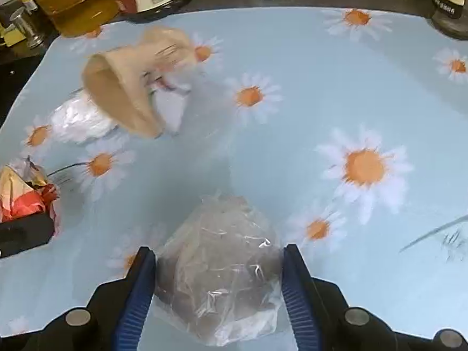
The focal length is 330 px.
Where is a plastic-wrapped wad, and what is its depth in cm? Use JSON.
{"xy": [218, 275], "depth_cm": 10.0}
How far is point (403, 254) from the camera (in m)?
0.167
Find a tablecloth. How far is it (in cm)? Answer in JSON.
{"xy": [406, 85], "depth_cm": 21.5}
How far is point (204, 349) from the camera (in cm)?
17.6
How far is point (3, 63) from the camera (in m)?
0.436
